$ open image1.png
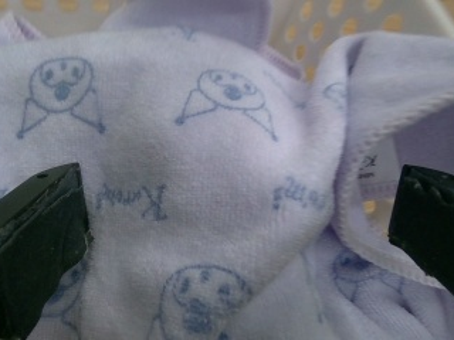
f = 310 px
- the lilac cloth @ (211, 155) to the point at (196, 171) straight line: 6 millimeters
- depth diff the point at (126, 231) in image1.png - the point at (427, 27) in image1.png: -30 millimeters
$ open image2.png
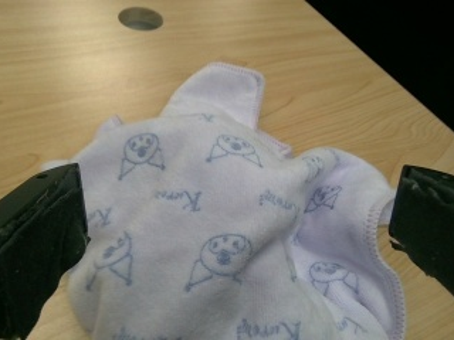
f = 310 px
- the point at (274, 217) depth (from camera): 139 millimeters
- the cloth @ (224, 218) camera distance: 136 millimeters
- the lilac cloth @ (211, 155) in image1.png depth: 80 millimeters
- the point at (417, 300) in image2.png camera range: 211 millimeters
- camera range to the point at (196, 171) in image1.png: 80 millimeters
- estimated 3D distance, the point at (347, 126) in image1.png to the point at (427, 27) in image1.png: 56 millimeters
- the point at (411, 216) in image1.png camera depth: 83 millimeters
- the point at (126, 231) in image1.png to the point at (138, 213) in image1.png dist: 7 millimeters
